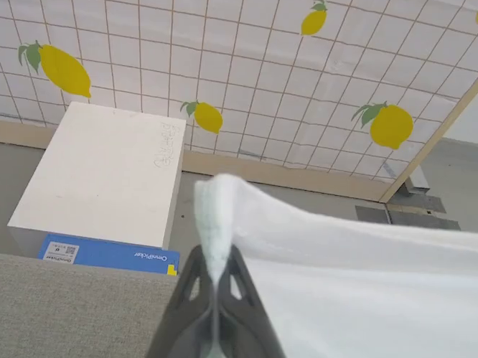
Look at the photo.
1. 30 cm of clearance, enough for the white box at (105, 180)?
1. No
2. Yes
2. Yes
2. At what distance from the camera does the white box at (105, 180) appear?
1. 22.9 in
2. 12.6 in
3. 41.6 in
1. 22.9 in
